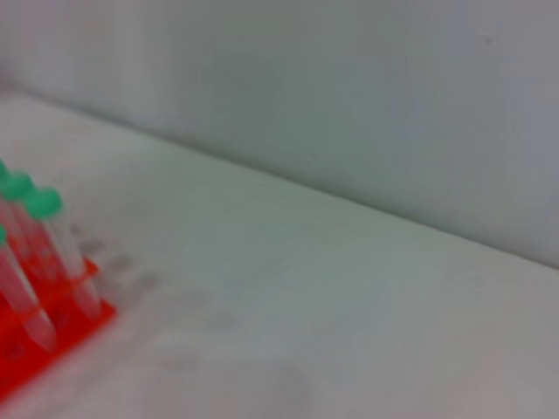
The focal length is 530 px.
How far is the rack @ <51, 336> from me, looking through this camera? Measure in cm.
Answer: Roughly 35.4cm from the viewpoint.
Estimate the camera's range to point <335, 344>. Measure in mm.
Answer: Roughly 353mm from the viewpoint.
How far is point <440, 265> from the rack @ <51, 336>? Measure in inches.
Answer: Around 11.0in.
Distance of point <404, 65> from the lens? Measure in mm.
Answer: 400mm, roughly.
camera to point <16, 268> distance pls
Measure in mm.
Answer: I'd say 316mm.
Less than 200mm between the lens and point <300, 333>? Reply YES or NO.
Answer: NO
